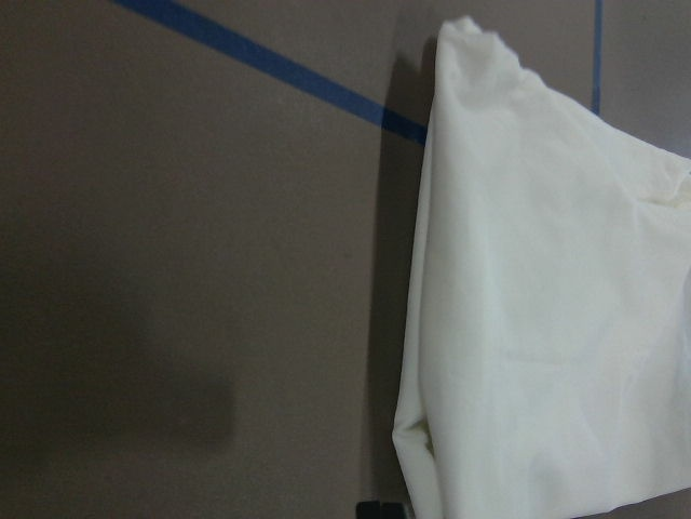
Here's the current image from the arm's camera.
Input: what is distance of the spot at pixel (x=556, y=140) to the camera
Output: Approximately 27.6 centimetres.
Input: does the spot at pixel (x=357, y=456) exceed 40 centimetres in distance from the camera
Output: no
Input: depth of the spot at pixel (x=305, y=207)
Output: It's 20.4 centimetres away.
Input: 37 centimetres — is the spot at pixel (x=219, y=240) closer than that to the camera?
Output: yes
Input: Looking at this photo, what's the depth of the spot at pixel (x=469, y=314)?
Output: I'd estimate 22.0 centimetres.
